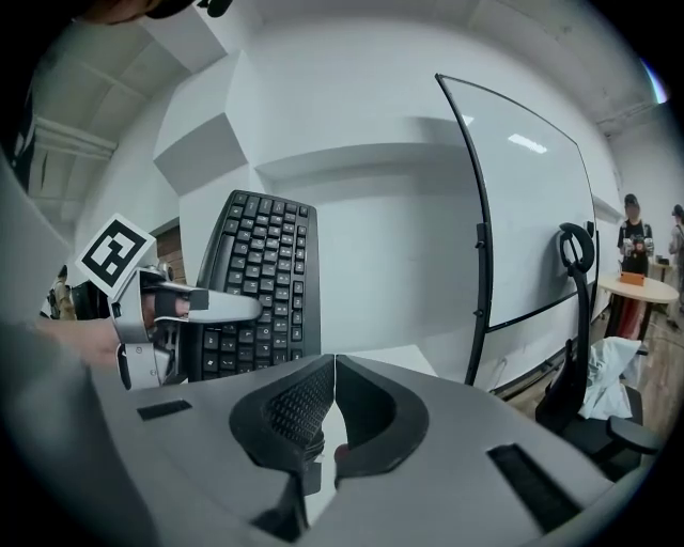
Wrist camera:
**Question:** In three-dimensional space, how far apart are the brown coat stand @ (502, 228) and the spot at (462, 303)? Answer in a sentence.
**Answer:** The camera can't see the brown coat stand from here.

